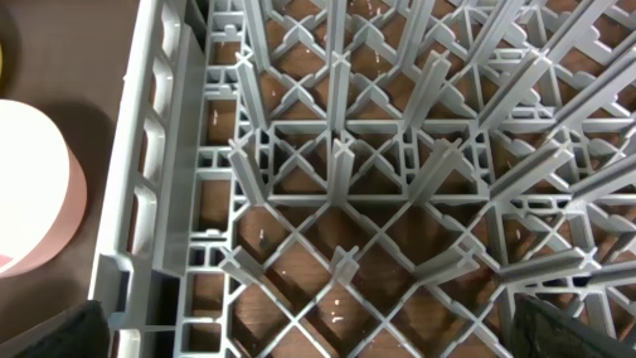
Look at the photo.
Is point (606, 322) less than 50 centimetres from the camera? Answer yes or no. Yes.
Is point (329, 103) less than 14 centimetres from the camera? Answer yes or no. No.
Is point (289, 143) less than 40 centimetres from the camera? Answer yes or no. Yes.
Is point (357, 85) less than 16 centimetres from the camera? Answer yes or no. No.
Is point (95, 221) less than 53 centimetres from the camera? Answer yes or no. Yes.
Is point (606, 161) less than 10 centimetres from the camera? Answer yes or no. No.
